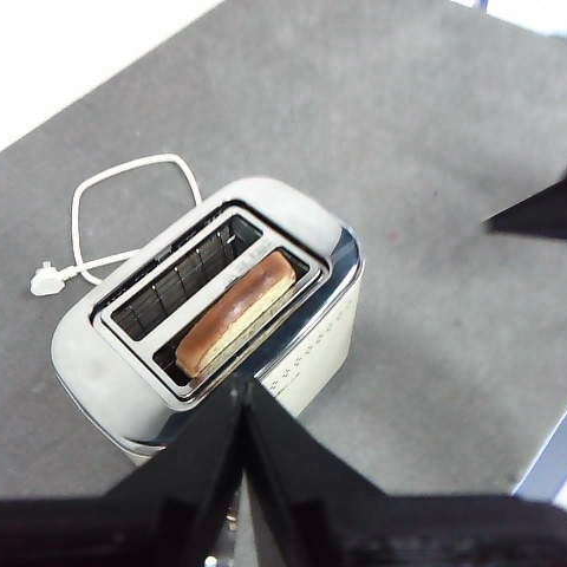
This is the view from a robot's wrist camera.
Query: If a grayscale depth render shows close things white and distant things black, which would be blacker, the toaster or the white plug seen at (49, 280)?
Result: The white plug.
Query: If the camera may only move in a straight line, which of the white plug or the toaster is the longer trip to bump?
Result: The white plug.
